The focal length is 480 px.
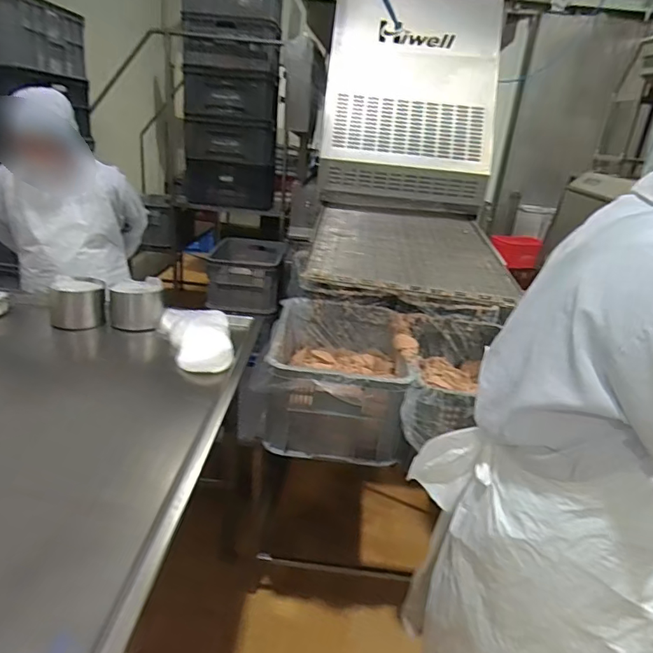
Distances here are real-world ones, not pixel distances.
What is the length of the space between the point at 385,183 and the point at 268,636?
5.325 feet

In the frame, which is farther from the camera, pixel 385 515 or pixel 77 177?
pixel 385 515

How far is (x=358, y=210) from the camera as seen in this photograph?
204.1 centimetres

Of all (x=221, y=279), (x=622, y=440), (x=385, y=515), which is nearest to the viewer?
(x=622, y=440)

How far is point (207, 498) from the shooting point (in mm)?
1593

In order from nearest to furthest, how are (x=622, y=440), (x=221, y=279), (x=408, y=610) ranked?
(x=622, y=440) < (x=408, y=610) < (x=221, y=279)

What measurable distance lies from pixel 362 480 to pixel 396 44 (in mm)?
1862

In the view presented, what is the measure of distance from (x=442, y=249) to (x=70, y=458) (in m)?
1.334

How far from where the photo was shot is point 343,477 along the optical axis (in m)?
2.067

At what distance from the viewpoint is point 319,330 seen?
1.634m

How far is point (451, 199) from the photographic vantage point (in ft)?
6.362

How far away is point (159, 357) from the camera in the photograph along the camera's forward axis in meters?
1.459

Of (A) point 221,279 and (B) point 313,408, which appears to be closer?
(B) point 313,408

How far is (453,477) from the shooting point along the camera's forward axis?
936mm

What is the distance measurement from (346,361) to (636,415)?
85.4 centimetres

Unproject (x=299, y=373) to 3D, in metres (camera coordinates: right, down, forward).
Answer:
(-0.065, 0.114, 1.157)

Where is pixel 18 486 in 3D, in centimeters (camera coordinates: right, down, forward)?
(-82.1, 42.6, 128.6)

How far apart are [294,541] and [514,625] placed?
140.1 centimetres

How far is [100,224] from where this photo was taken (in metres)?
1.748

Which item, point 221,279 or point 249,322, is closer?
point 249,322

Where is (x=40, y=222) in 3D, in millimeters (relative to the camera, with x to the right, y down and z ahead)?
(-981, -357, 1656)

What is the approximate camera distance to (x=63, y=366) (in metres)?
1.359

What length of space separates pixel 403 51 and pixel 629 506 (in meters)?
1.974
